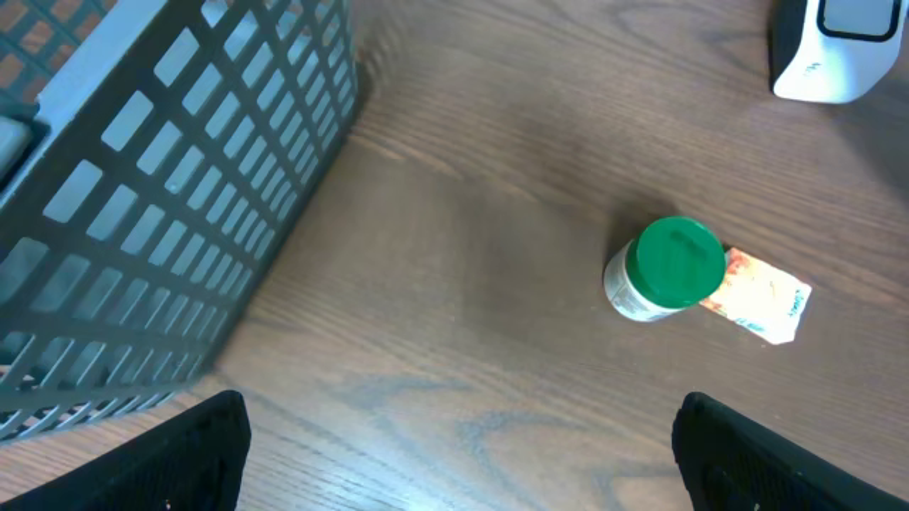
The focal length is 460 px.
The jar at pixel column 663, row 274 length, in inches? Leave out the unit.
Answer:
3.7
